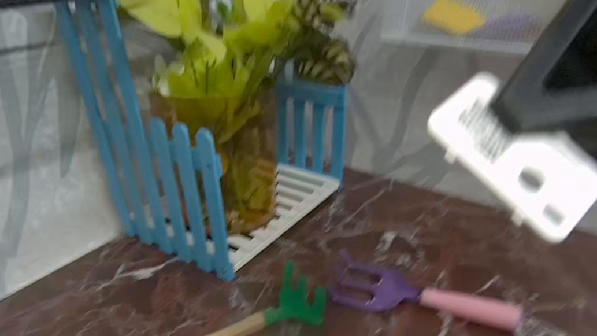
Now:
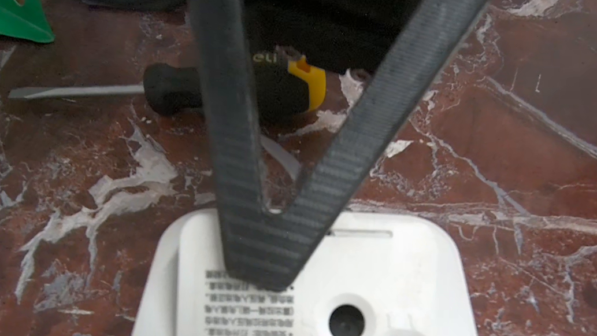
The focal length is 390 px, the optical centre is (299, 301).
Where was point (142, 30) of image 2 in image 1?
[368, 324]
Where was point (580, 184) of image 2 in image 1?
out of view
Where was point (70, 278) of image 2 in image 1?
out of view
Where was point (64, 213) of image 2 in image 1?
out of view
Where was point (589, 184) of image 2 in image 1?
out of view
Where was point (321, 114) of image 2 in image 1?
out of view
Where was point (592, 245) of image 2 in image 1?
out of view
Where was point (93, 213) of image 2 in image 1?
out of view
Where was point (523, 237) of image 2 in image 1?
out of view
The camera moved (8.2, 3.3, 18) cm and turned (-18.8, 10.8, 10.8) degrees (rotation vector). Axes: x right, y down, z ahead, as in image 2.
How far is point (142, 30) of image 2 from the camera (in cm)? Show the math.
Same point in image 1: (368, 324)
Lens distortion: small, but non-square pixels can throw off triangulation
Estimated depth ≈ 24.2 cm
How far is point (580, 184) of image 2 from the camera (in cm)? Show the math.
Same point in image 1: out of view, so can't triangulate
Estimated depth ≈ 17.9 cm
